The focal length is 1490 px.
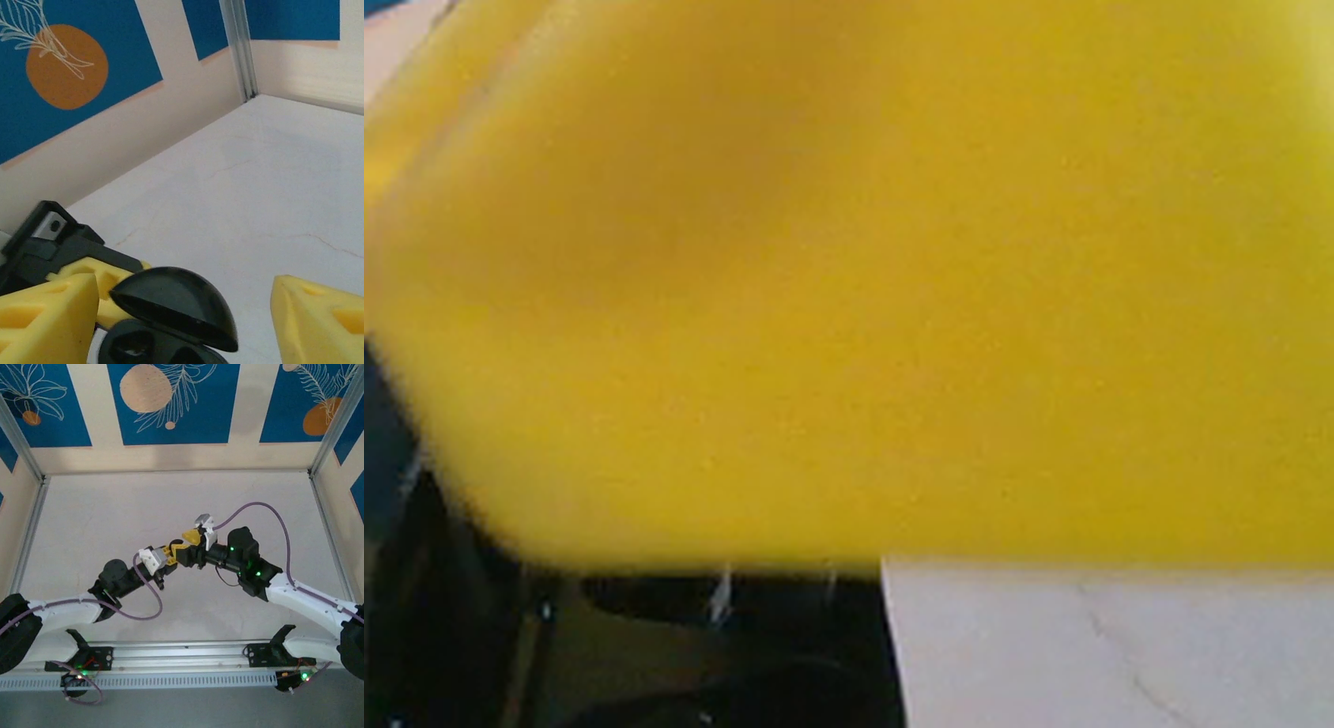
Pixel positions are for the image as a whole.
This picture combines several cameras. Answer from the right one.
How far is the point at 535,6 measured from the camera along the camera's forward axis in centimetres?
10.6

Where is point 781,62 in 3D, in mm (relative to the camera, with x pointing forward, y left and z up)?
(46, 2, 9)

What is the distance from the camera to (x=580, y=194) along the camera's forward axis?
0.051 metres

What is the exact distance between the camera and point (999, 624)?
0.455 metres

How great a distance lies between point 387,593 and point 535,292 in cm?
1.8

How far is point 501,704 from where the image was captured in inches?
3.04

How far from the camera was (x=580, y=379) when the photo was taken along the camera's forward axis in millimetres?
54

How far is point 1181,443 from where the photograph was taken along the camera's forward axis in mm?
44

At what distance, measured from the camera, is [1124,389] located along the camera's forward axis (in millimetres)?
44

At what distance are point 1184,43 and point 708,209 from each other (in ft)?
0.054

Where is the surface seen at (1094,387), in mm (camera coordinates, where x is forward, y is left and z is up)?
(45, -7, -1)

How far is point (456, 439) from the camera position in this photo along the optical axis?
0.193 feet

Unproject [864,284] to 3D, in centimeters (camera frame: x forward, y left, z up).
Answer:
(4.7, 0.0, 0.3)

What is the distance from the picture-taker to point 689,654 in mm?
81
